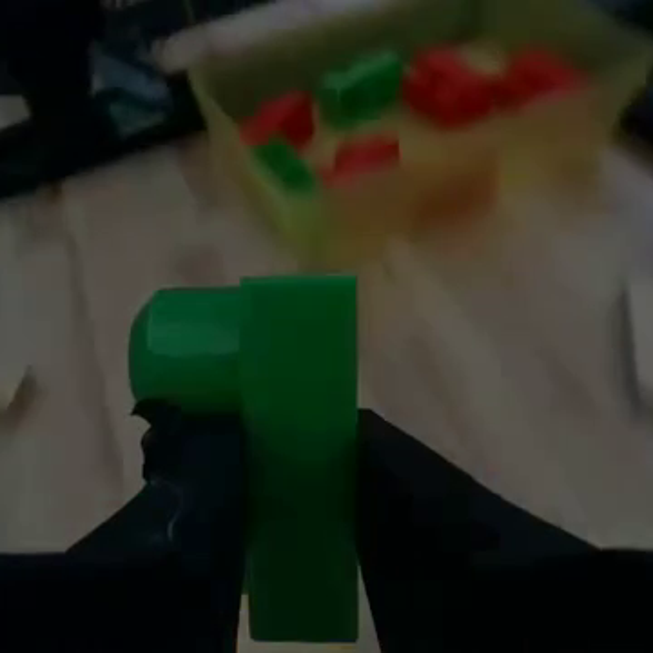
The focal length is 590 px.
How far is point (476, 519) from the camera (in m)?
0.065
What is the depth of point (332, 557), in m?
0.095
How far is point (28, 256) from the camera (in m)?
0.430
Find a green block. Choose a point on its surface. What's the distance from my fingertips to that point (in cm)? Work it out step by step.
Where the fingertips would meet: at (300, 430), depth ≈ 10.9 cm
Green block: at (358, 93), depth ≈ 44.6 cm
Forward = object depth - fingertip depth = 44.6 - 10.9 = 33.7 cm
Right of the fingertips ≈ 7.7 cm
Down from the fingertips ≈ -19.8 cm
Distance = √(forward² + right² + down²) = √(33.7² + 7.7² + (-19.8)²) = 39.8 cm
